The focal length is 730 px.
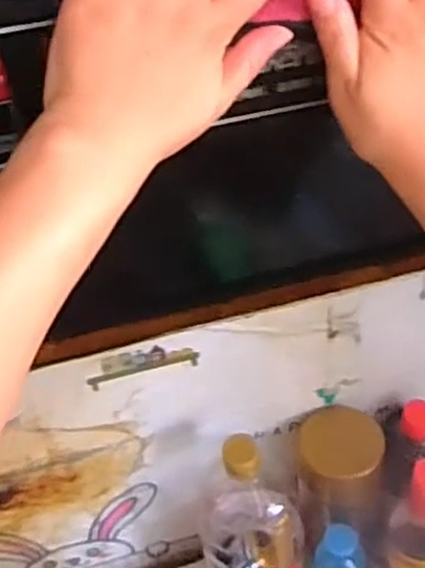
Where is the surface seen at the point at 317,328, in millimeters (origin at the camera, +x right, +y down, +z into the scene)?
(97, 41, 679)

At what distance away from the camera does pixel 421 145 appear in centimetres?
36.1

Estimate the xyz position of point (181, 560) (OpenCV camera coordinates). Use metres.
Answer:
(-0.036, 0.330, 0.903)

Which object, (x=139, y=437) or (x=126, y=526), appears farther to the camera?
(x=126, y=526)

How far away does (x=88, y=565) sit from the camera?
87.9 centimetres

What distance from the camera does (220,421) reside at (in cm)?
75.3

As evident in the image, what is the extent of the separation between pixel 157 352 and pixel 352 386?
0.239 m

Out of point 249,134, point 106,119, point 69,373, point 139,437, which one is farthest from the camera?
point 249,134

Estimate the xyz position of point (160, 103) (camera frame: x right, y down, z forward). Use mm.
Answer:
(-24, -85, 342)

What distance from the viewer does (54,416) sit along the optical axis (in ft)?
2.211

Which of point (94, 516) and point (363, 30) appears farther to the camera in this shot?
point (94, 516)

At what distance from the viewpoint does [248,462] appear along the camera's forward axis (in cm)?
67.6

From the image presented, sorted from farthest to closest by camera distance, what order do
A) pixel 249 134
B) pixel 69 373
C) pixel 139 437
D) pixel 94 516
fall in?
pixel 249 134 > pixel 94 516 > pixel 139 437 > pixel 69 373

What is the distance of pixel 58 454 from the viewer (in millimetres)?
718

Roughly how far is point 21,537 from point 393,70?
0.663 m

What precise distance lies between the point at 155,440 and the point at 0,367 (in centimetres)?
46.2

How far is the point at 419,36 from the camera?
0.355m

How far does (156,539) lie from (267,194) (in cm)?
43.4

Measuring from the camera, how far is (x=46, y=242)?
1.033ft

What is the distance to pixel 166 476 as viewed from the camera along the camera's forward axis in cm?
79.8

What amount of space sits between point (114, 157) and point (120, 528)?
0.616m

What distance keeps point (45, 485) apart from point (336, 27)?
22.00 inches

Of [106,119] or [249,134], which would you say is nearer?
[106,119]
